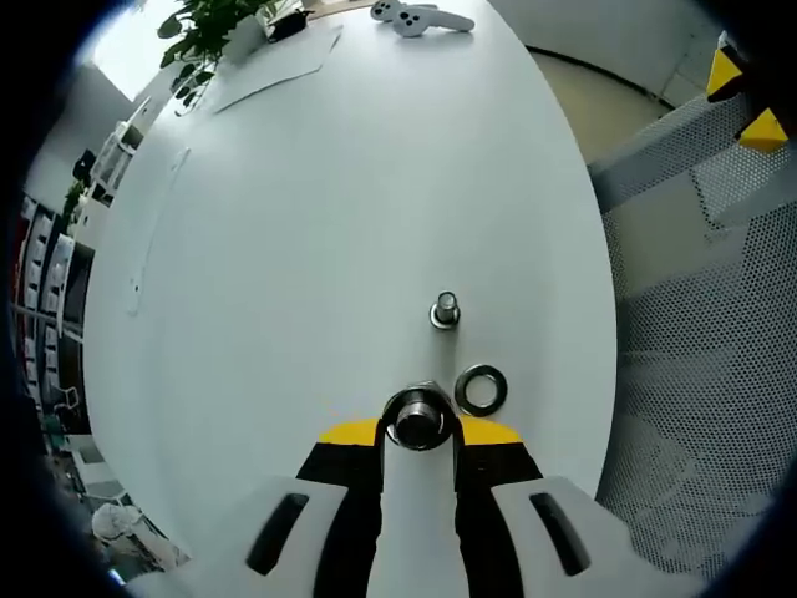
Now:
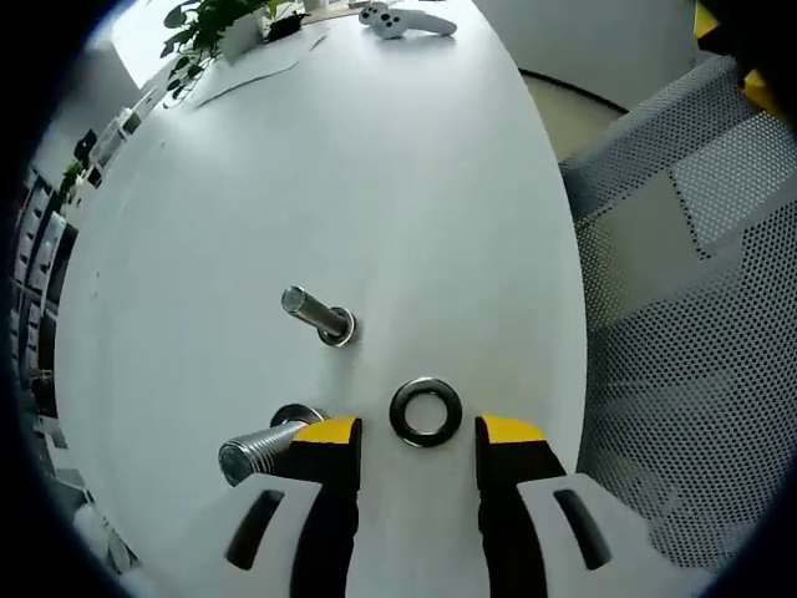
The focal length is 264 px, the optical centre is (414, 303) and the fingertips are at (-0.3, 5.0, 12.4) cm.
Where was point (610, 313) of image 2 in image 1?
[630, 285]
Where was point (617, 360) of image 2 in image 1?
[636, 330]
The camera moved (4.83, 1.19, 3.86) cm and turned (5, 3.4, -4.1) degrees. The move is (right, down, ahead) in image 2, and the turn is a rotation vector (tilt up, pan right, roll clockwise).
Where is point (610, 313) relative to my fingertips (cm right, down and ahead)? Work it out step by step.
Same point in image 1: (630, 285)
Lens distortion: too large to triangulate
Depth by eye ≈ 15.0 cm
Right of the camera ≈ 14.0 cm
Down from the camera ≈ 0.7 cm
Offset = (right, down, depth) − fingertips = (14.0, 0.7, 15.0) − (-0.3, 5.0, 12.4) = (14.3, -4.3, 2.6) cm
Between the fingers? no
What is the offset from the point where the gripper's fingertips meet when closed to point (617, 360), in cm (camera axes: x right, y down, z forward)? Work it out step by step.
Same point in image 1: (636, 330)
Lens distortion: too large to triangulate
Depth by eye ≈ 13.9 cm
Right of the camera ≈ 14.0 cm
Down from the camera ≈ 3.9 cm
Offset = (right, down, depth) − fingertips = (14.0, 3.9, 13.9) − (-0.3, 5.0, 12.4) = (14.3, -1.1, 1.5) cm
Between the fingers? no
